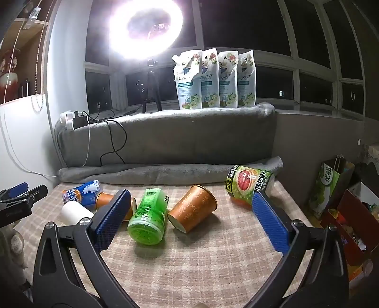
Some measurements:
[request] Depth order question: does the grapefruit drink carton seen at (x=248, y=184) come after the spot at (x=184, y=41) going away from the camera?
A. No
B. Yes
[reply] A. No
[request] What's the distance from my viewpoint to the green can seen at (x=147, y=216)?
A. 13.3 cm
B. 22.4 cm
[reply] B. 22.4 cm
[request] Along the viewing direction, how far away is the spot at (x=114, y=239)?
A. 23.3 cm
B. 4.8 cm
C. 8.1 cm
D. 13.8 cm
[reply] A. 23.3 cm
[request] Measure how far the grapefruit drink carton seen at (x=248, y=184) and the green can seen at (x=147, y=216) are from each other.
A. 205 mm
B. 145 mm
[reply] A. 205 mm
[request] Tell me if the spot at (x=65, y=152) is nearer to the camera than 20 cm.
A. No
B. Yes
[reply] A. No
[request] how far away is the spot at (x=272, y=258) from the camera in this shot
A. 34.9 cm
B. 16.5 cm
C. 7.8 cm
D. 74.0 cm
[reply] B. 16.5 cm
